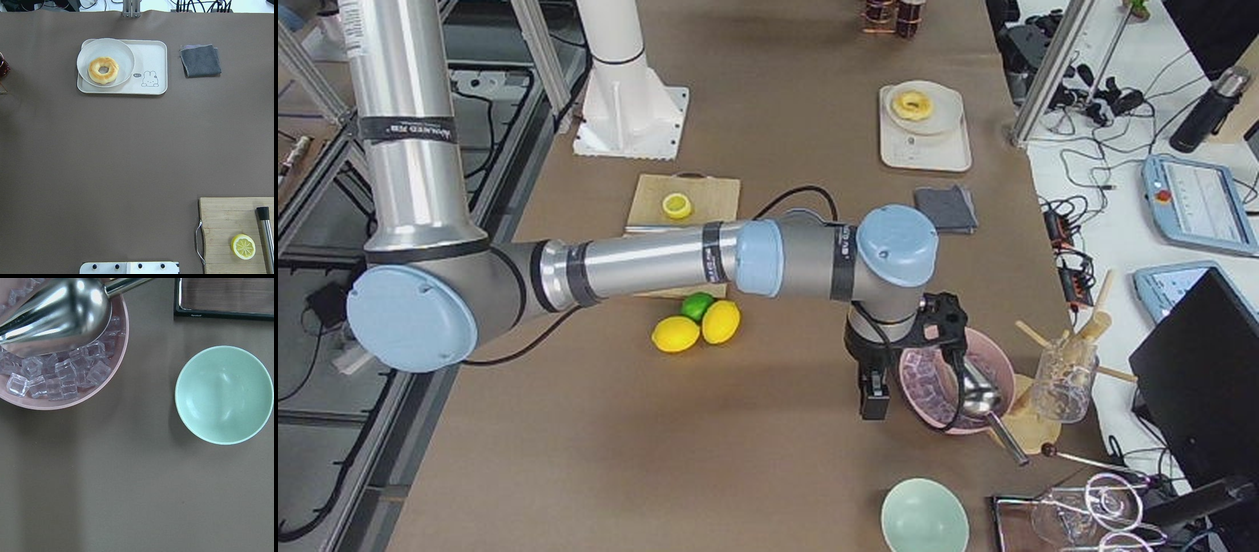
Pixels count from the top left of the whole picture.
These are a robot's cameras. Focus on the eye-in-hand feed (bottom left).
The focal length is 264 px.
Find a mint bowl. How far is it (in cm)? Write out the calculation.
Position in the image: (224, 395)
Endpoints: (174, 395), (273, 395)
Size in the image = 273 - 174 = 99 px
Actual size: about 13.5 cm
Depth = focal length * actual size / size in the image = 264 * 13.5 / 99 = 36.0 cm
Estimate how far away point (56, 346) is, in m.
0.327
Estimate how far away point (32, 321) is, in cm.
30.8
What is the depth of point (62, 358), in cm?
34.8
